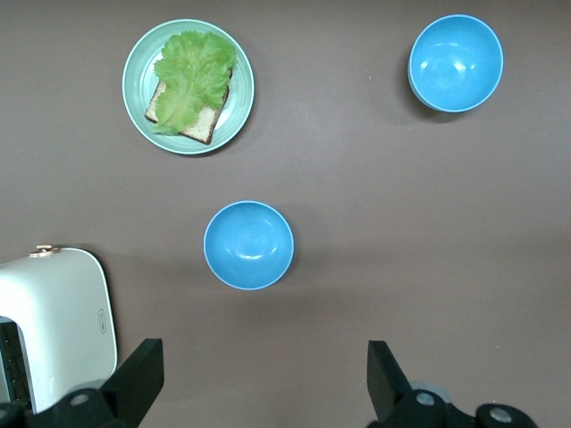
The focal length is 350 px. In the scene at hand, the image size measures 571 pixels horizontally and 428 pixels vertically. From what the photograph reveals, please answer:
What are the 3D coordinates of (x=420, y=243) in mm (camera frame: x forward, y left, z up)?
(566, -222, -49)

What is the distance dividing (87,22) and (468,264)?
2.378 ft

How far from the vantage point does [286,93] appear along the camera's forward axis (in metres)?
0.549

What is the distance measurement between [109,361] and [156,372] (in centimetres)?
49.5

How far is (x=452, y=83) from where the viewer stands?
0.537 metres

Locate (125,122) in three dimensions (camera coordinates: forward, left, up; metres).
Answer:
(0.556, 0.256, 0.146)

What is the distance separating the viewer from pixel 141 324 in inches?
23.02

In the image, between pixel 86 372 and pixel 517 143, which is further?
pixel 517 143

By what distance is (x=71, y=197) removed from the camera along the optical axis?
1.861 feet

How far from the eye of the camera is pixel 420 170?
556mm

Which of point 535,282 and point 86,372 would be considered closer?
point 86,372

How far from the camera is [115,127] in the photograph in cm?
55.7

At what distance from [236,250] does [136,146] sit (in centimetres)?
23.3

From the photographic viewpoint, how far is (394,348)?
0.582m

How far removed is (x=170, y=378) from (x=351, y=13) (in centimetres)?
67.0

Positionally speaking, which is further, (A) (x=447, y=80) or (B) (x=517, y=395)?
(B) (x=517, y=395)

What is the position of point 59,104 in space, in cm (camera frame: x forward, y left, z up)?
(55.5, 36.2, 17.6)

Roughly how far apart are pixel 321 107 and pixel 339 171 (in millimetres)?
104

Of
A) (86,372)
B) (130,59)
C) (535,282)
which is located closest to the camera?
(86,372)

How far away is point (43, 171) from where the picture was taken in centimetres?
56.4

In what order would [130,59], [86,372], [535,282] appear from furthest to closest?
1. [535,282]
2. [130,59]
3. [86,372]

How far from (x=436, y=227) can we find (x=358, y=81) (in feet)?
0.874

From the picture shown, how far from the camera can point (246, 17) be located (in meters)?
0.539
